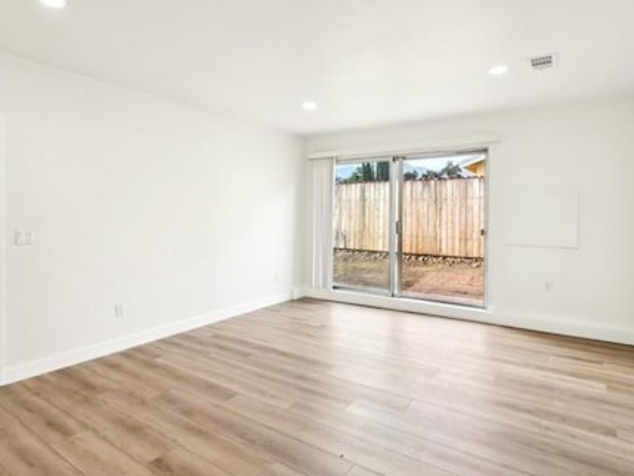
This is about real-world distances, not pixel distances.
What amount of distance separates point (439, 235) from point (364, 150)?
1606mm

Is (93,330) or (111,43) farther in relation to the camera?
(93,330)

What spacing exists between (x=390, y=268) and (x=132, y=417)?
4016 mm

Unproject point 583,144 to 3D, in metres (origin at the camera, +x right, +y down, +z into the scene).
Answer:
(2.86, -1.04, 4.49)

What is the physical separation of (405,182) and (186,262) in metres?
3.24

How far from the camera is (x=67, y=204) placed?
3247 mm

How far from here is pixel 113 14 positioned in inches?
88.9

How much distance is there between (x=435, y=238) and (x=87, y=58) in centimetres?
465

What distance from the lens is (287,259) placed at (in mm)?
6123

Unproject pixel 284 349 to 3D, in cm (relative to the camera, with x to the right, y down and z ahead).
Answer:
(-34, 108, 390)

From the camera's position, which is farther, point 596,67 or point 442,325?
point 442,325

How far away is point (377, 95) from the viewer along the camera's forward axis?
4076 millimetres

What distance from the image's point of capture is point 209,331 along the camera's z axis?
438cm

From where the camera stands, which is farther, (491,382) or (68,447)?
(491,382)

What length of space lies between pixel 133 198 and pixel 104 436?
225 centimetres

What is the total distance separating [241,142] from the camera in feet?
16.7

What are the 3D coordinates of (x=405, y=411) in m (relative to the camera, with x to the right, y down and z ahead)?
(0.58, 1.16, 2.78)

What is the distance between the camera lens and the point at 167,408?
2.67m

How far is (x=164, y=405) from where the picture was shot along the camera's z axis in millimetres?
2705

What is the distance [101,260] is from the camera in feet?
11.6

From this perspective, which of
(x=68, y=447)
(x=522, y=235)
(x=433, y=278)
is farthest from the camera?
(x=433, y=278)

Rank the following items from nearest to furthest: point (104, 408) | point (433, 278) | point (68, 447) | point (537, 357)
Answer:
point (68, 447)
point (104, 408)
point (537, 357)
point (433, 278)

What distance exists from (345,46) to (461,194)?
3180 mm
